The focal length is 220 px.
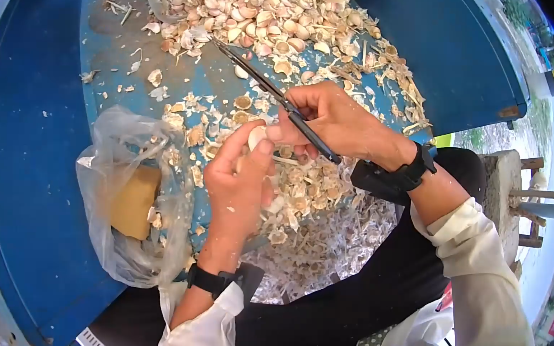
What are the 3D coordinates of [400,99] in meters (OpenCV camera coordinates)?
(0.244, -0.145, 0.367)

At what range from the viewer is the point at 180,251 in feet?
0.832

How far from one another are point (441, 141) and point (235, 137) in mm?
810

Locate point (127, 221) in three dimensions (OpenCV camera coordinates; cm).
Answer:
(-19.6, 6.2, 23.7)

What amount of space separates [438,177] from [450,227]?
5.9 centimetres

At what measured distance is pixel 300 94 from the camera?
0.218m

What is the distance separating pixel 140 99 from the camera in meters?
0.295

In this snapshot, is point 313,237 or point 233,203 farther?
point 313,237

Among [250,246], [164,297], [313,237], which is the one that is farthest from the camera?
[313,237]

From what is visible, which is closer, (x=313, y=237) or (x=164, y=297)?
(x=164, y=297)

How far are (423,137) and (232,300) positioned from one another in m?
0.437

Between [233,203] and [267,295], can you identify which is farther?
[267,295]

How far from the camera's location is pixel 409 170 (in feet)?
0.669

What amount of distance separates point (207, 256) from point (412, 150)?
0.792 ft

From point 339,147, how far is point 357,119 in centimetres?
3.3

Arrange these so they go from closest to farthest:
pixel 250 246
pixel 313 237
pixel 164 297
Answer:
pixel 164 297
pixel 250 246
pixel 313 237

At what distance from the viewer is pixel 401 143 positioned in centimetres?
19.4

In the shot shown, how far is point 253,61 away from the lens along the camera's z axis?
0.326 metres

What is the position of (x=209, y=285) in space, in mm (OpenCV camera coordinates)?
(-71, 122, 208)

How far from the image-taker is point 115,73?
28.4cm

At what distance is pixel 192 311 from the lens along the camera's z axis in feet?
0.649

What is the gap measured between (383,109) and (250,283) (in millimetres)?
363

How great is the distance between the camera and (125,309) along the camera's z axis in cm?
20.4
